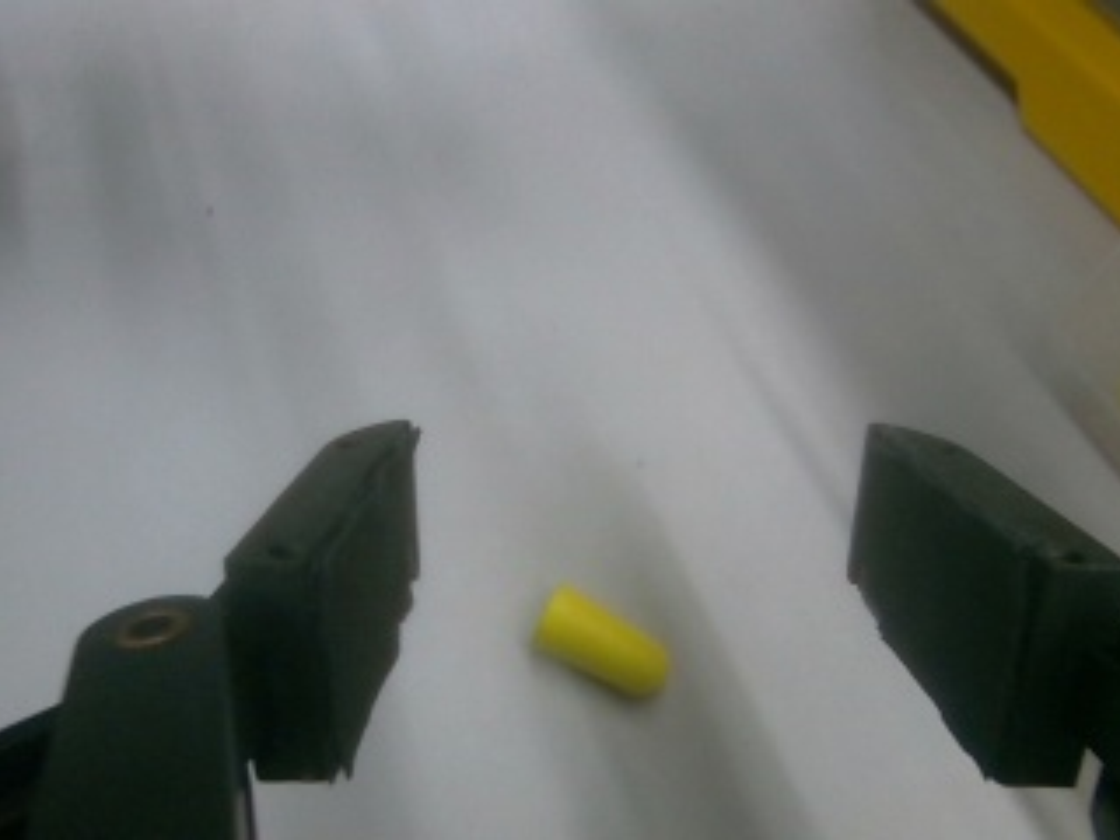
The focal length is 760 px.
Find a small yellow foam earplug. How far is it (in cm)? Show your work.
Position in the image: (586, 635)
Edges: (543, 611), (667, 677)
Span in pixels = √((667 − 543)² + (677 − 611)²) = 140 px
Actual span ≈ 2.5 cm
Distance = focal length × actual span / span in pixels = 760 × 2.5 / 140 = 13.6 cm
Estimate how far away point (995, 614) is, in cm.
7.1
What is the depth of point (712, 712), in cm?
13.8
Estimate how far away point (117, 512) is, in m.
0.16
